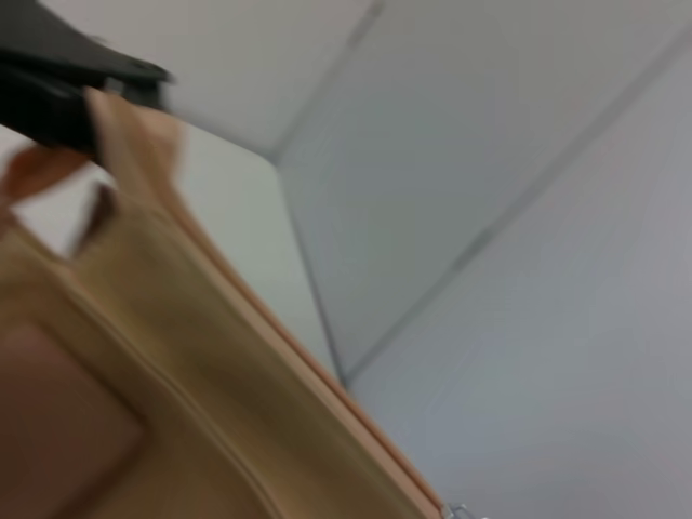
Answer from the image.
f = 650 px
(1) How far does the camera sit from the spot at pixel <562, 469>?
(a) 89 cm
(b) 23 cm
(c) 45 cm
(d) 174 cm
Solution: (c) 45 cm
(2) how far between the spot at pixel <72, 204> and the spot at pixel <562, 469>
(a) 45 cm
(b) 12 cm
(c) 23 cm
Solution: (a) 45 cm
(3) The spot at pixel <72, 204> — depth?
(a) 33 cm
(b) 58 cm
Solution: (b) 58 cm
(4) Relative to the spot at pixel <601, 293>, how far back does the spot at pixel <500, 218> sit?
(a) 15 cm
(b) 7 cm
Solution: (b) 7 cm
(5) I'd like to know which is nearer the camera: the spot at pixel <514, 423> or the spot at pixel <110, 38>.
(a) the spot at pixel <514, 423>
(b) the spot at pixel <110, 38>
Solution: (a) the spot at pixel <514, 423>
(6) The spot at pixel <115, 20> — depth?
(a) 33 cm
(b) 112 cm
(c) 75 cm
(d) 50 cm
Solution: (c) 75 cm
(7) If you stretched a string from the spot at pixel <601, 293> straight to the spot at pixel <115, 20>, how long would it be?
(a) 60 cm
(b) 103 cm
Solution: (a) 60 cm
